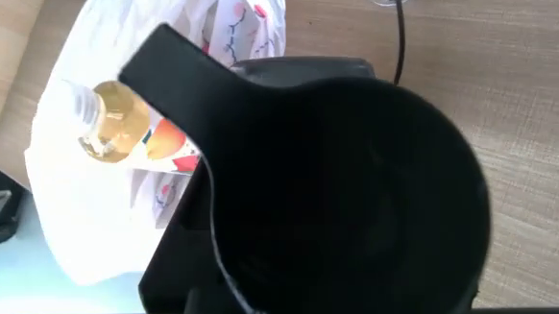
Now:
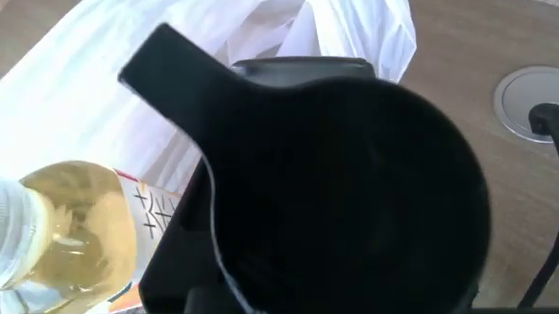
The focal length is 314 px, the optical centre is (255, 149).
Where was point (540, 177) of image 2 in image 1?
[396, 26]
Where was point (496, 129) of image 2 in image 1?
[367, 5]
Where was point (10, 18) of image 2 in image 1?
[37, 44]
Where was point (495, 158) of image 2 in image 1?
[368, 24]
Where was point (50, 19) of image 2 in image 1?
[65, 35]
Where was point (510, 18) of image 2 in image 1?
out of view
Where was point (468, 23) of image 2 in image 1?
out of view
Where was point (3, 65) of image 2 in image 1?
[44, 78]
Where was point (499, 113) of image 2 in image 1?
out of view
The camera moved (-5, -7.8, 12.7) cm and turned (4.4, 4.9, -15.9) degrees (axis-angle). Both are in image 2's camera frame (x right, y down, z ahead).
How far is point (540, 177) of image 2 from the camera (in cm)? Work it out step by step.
In image 1: (396, 26)
Lens distortion: small
Without the rotation = (396, 26) rotated by (-4.4, -4.9, 15.9) degrees = (386, 93)
Disparity in x = 386 − 540 = -154 px
Pixels from centre = 386 − 255 = 131 px
Depth = (focal length × move right − pixels from centre × move ahead) ÷ disparity = (314 × (-5) − 131 × 12.7) ÷ (-154) = (-1570 − 1663.7) ÷ (-154) = -3233.7 ÷ (-154) = 21.0 cm
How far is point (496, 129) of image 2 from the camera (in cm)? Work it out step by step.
In image 1: (367, 5)
Lens distortion: small
Without the rotation = (367, 5) rotated by (-4.4, -4.9, 15.9) degrees = (365, 67)
Disparity in x = 365 − 496 = -131 px
Pixels from centre = 365 − 255 = 110 px
Depth = (focal length × move right − pixels from centre × move ahead) ÷ disparity = (314 × (-5) − 110 × 12.7) ÷ (-131) = (-1570 − 1397) ÷ (-131) = -2967 ÷ (-131) = 22.6 cm
